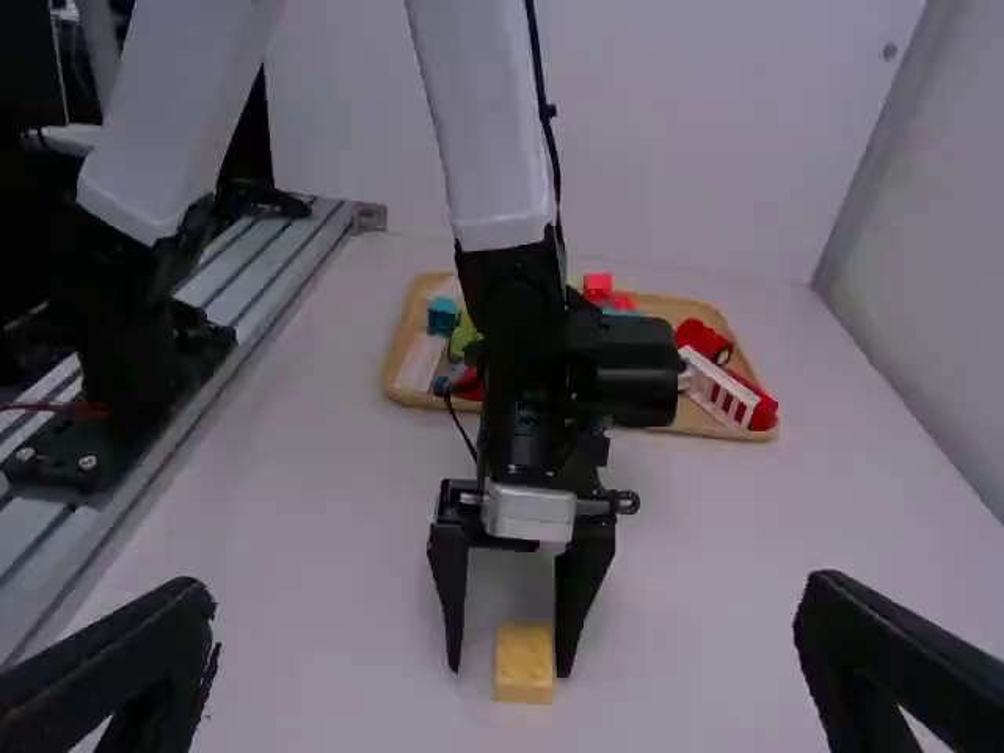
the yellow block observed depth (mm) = 354
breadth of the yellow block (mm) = 32
